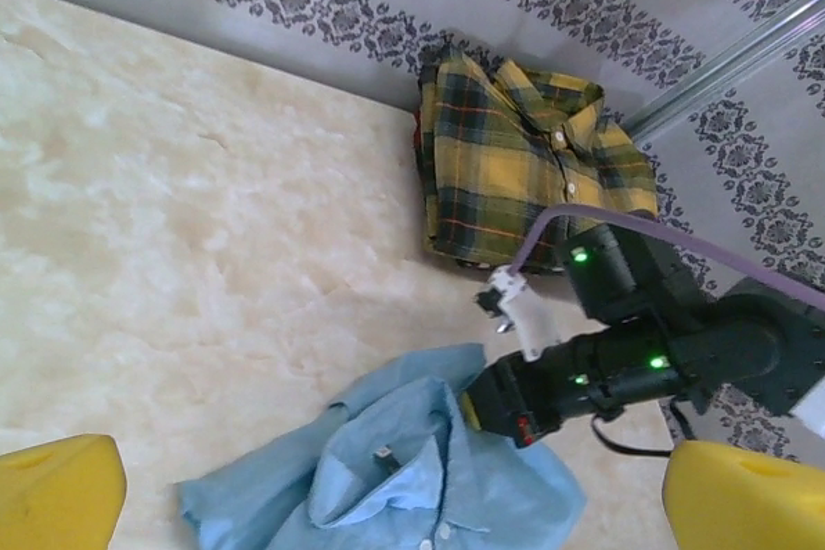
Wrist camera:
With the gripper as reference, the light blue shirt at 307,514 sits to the left.
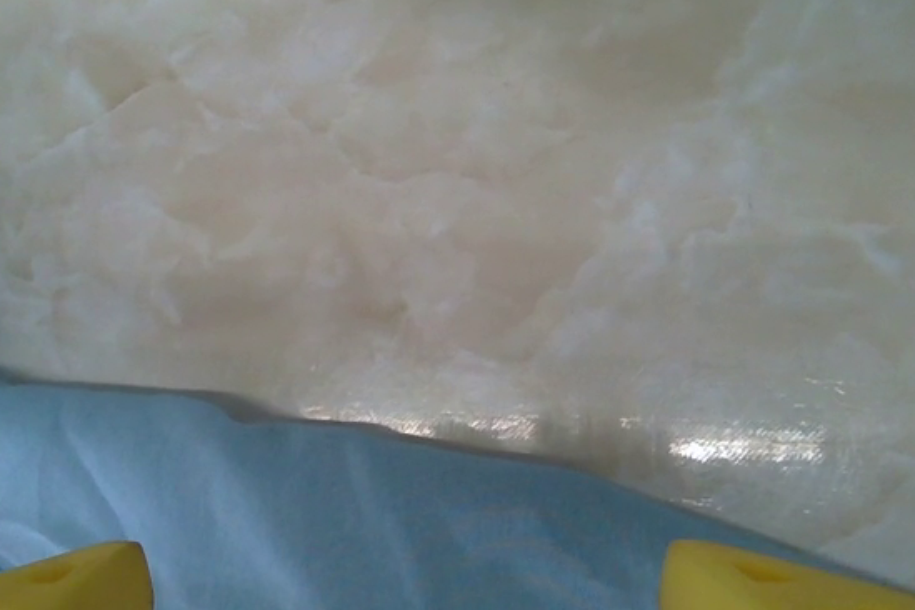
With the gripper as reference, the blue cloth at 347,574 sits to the left.
